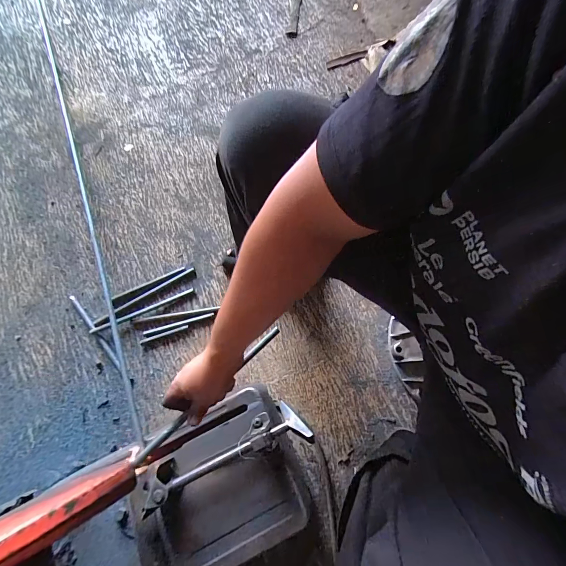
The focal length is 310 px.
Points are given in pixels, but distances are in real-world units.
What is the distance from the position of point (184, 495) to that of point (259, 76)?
1.084 m

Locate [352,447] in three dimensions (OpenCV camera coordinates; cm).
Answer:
(14.6, 33.1, 64.7)

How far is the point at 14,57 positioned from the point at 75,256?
0.800 metres

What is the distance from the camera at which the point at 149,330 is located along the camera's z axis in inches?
29.35

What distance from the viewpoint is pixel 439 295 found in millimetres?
238

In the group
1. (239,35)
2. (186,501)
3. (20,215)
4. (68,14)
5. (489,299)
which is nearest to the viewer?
(489,299)

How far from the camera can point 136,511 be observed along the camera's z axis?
573 mm

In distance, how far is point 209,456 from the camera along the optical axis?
1.948 feet

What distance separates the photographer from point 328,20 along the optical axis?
978 millimetres

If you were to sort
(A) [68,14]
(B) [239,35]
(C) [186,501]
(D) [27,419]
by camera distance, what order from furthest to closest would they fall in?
1. (A) [68,14]
2. (B) [239,35]
3. (D) [27,419]
4. (C) [186,501]

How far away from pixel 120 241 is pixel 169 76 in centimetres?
58.3

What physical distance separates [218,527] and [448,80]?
2.319 ft

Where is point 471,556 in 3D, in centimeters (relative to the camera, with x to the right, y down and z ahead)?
(16.4, 23.4, 27.3)

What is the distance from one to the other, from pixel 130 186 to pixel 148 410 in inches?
22.58

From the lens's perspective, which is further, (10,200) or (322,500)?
(10,200)

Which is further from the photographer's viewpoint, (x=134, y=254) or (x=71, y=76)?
(x=71, y=76)

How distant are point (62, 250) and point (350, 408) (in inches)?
31.77

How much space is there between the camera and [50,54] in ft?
3.367

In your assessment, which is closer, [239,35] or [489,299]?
[489,299]

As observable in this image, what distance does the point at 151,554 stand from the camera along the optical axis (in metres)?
0.561

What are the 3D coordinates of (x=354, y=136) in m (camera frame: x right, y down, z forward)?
(0.048, -0.097, 0.193)

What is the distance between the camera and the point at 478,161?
147 millimetres

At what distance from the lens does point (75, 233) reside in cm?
83.5
